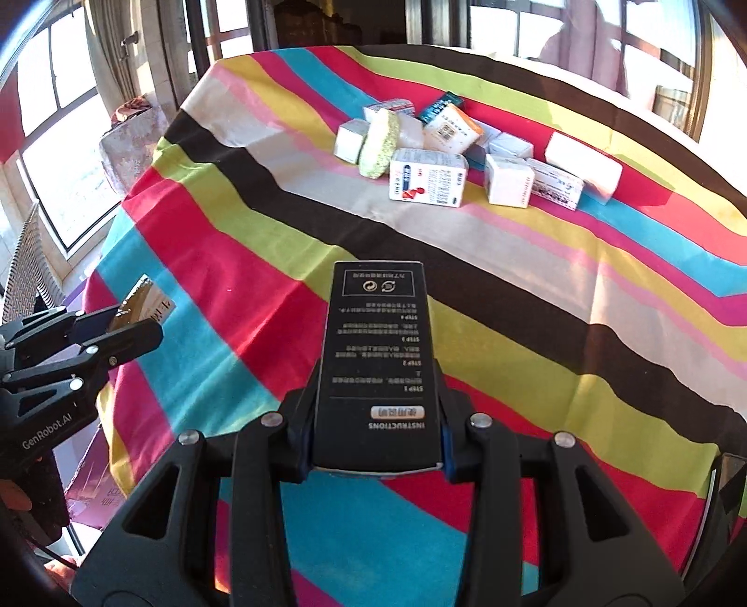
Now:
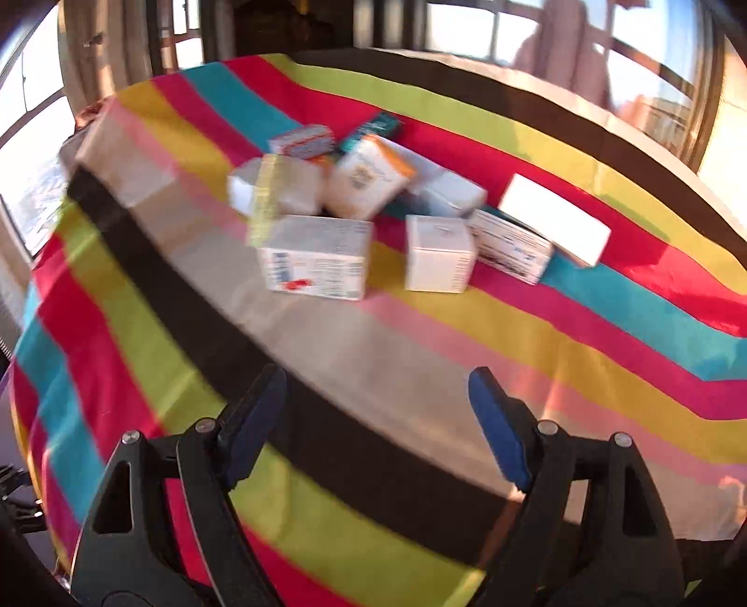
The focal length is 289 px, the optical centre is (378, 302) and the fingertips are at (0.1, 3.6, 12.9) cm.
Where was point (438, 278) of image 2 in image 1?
[511, 193]
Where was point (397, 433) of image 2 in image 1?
[506, 277]
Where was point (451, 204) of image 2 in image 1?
[511, 153]
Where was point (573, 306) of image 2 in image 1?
[604, 225]
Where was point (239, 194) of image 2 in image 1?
[342, 145]
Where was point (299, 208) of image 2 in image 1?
[411, 144]
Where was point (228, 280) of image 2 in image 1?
[346, 197]
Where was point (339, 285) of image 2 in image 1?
[446, 193]
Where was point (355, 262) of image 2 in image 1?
[459, 174]
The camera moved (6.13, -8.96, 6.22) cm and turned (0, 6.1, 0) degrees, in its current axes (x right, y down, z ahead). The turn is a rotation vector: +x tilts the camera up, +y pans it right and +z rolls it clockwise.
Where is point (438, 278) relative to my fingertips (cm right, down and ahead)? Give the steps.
In image 1: (511, 193)
Lens distortion: too large to triangulate
Estimated depth ≈ 19.8 cm
Right of the camera = (x - centre x) × depth / focal length = (438 - 378) × 19.8 / 289 = 4.1 cm
Down from the camera = (y - centre y) × depth / focal length = (278 - 302) × 19.8 / 289 = -1.6 cm
From the fingertips = (right, down, depth) - fingertips = (4.1, -1.6, 19.8) - (0.1, 3.6, 12.9) = (4.0, -5.2, 6.9) cm
Between the fingers? no
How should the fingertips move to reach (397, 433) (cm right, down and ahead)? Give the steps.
In image 1: (506, 277)
Lens distortion: too large to triangulate
Estimated depth ≈ 14.4 cm
Right of the camera ≈ 1.0 cm
Down from the camera ≈ 7.0 cm
From the fingertips = (right, down, depth) - fingertips = (1.0, 7.0, 14.4) - (0.1, 3.6, 12.9) = (0.9, 3.4, 1.5) cm
Between the fingers? no
